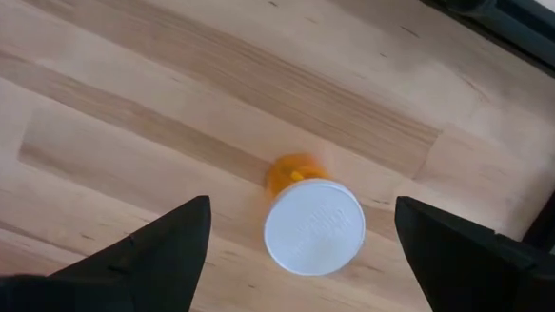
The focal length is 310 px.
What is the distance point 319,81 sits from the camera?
0.186 m

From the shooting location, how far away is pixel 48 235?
19.9 cm

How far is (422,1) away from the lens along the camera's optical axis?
17.8 centimetres

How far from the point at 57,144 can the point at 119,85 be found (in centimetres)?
5.4

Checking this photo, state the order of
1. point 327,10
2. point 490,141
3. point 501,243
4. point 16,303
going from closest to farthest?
point 16,303 < point 501,243 < point 327,10 < point 490,141

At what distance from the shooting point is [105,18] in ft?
0.561

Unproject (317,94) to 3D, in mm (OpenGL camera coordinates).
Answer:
(25, 38, -188)

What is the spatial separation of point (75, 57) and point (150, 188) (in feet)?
0.286

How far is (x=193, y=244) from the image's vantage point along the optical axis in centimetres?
8.9

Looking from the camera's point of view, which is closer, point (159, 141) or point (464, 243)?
point (464, 243)

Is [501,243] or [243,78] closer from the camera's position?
[501,243]

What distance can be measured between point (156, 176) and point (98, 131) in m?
0.043

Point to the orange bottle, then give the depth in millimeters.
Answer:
[312,224], 136 millimeters

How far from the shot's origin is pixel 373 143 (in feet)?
0.649

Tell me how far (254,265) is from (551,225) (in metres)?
0.208

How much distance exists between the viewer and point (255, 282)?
8.52 inches

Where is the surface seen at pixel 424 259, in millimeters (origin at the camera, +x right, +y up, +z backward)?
(42, -30, -88)

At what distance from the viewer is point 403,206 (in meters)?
0.099
